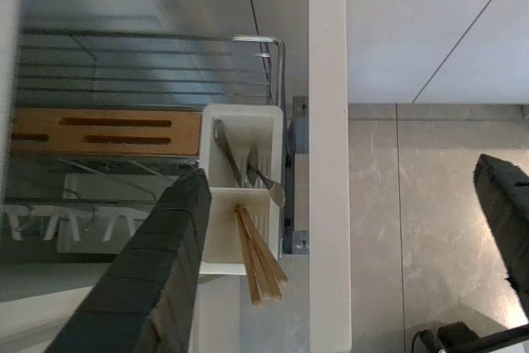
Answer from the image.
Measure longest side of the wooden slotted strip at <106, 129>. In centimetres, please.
19.7
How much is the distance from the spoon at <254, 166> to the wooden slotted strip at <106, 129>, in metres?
0.156
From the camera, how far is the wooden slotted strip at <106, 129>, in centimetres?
40.0
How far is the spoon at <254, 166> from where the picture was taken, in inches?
17.2
